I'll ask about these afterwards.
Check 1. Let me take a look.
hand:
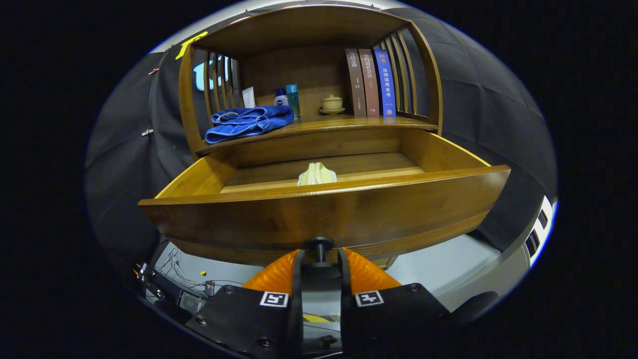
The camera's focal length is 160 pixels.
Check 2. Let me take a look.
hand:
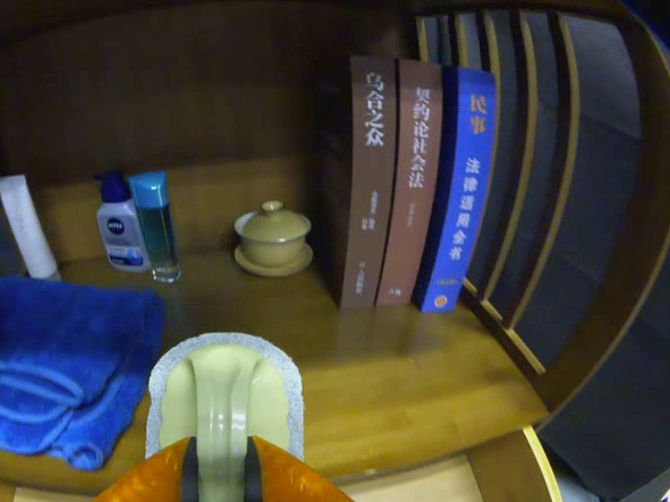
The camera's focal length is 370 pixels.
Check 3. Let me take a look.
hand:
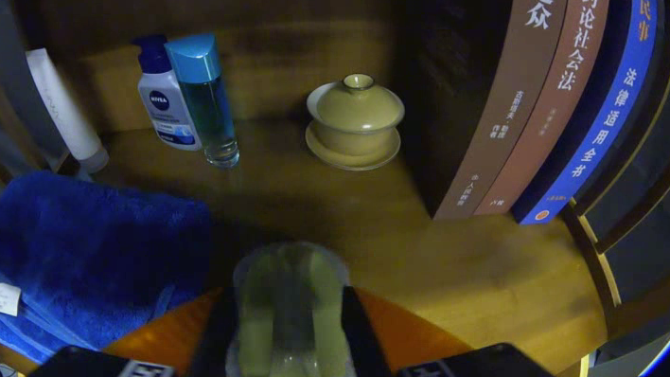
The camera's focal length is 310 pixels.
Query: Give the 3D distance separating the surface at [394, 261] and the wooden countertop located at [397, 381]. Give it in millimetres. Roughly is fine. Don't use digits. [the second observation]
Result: one hundred twenty-seven millimetres
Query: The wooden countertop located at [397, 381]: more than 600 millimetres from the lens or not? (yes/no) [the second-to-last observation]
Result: no
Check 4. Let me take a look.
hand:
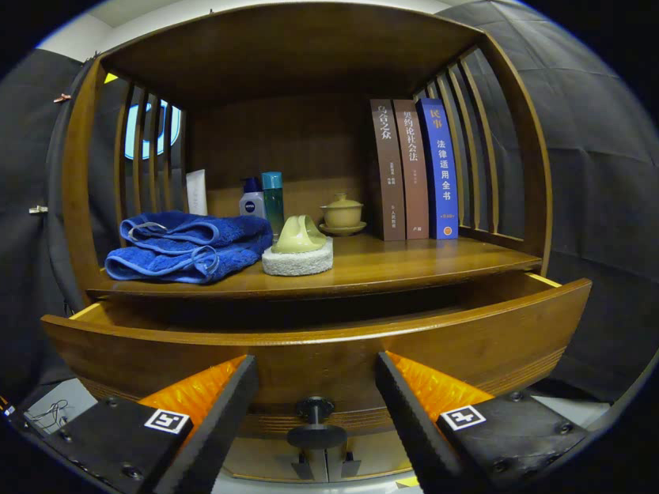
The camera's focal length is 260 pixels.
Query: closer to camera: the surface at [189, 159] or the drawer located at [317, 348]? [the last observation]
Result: the drawer located at [317, 348]
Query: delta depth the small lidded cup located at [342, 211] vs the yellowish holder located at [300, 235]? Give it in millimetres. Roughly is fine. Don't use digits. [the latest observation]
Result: one hundred eighty-five millimetres
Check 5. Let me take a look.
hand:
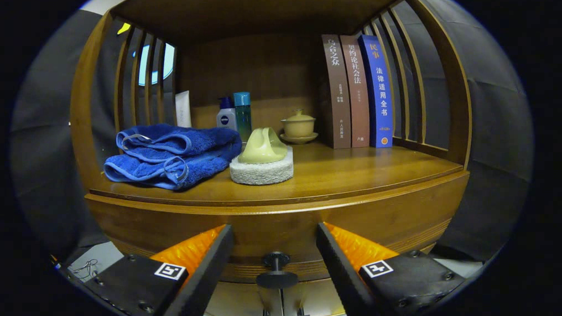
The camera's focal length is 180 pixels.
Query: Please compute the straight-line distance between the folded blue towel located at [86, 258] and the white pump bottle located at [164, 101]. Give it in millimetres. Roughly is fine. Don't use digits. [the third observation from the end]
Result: one hundred sixty-nine millimetres
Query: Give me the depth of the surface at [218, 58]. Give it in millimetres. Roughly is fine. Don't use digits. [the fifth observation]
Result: four hundred sixteen millimetres
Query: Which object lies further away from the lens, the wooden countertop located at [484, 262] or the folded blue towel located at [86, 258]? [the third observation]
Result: the wooden countertop
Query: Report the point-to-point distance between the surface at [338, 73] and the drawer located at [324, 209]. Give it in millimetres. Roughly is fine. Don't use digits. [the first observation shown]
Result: six hundred millimetres
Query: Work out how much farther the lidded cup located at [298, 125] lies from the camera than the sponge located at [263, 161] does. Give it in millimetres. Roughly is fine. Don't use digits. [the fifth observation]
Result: one hundred ninety-one millimetres
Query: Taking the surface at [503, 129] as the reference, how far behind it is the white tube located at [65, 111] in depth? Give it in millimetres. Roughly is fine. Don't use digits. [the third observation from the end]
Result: thirty-one millimetres
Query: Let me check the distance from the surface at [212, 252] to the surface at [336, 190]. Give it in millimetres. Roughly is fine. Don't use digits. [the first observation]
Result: one hundred sixty-seven millimetres
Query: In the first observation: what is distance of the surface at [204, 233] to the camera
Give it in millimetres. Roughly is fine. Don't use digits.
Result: one hundred thirty-three millimetres
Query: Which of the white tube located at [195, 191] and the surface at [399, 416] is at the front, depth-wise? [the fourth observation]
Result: the surface at [399, 416]
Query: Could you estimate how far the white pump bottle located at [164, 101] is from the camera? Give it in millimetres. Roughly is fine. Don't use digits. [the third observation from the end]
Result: two hundred thirty-three millimetres
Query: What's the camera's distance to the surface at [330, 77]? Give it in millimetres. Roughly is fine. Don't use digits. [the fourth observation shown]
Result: four hundred eleven millimetres
